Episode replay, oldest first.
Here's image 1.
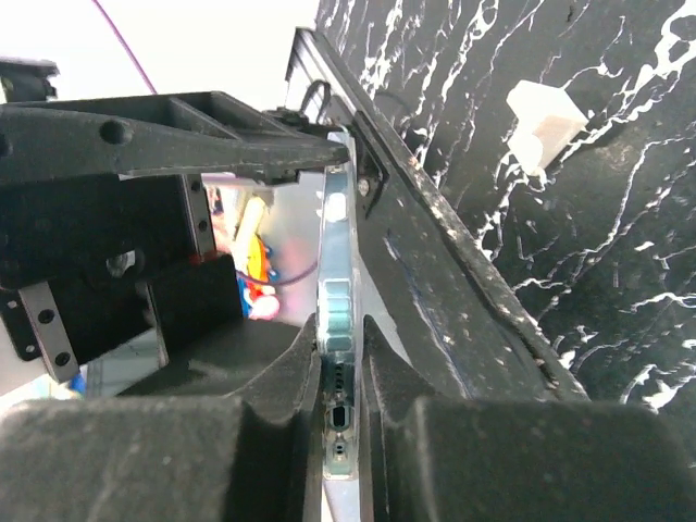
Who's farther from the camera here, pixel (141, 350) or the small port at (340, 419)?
pixel (141, 350)
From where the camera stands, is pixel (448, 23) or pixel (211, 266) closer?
pixel (211, 266)
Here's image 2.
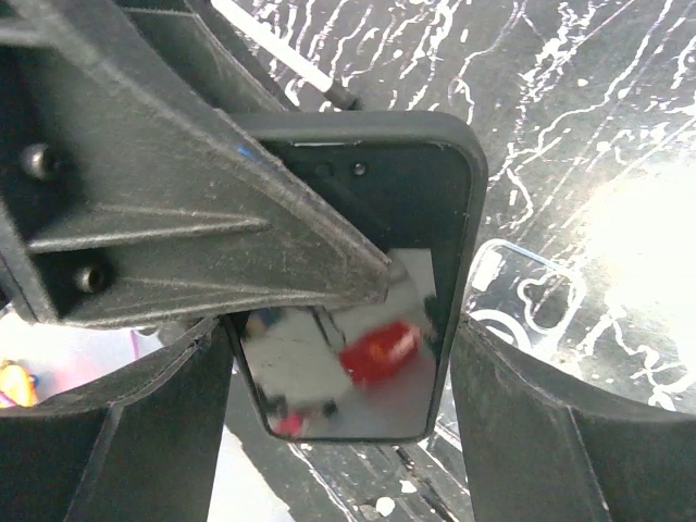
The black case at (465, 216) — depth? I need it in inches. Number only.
4.1
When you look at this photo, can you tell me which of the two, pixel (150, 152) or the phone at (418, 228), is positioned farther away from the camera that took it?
phone at (418, 228)
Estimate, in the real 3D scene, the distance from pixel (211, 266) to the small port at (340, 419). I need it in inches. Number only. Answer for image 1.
5.3
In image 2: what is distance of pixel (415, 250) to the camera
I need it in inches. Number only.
4.4
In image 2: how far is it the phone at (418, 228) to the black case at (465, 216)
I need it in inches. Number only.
0.5
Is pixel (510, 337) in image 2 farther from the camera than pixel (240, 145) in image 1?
Yes
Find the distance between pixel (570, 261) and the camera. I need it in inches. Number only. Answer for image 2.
11.4
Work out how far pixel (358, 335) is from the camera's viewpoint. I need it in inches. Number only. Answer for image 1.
4.2
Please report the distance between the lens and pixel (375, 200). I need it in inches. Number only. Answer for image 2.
4.0
